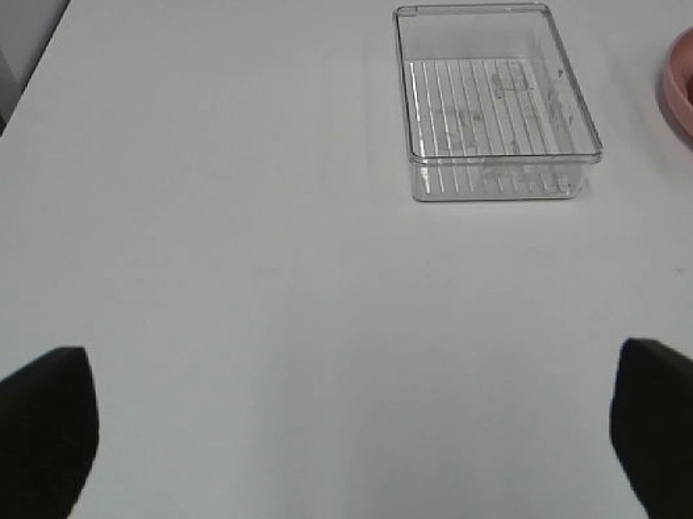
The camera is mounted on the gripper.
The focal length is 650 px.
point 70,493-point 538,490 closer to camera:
point 70,493
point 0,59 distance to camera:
21.5 in
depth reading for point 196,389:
15.4 in
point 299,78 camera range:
22.3 in
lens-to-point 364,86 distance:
22.1 in
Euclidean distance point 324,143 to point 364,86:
3.2 in
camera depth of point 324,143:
20.3 in
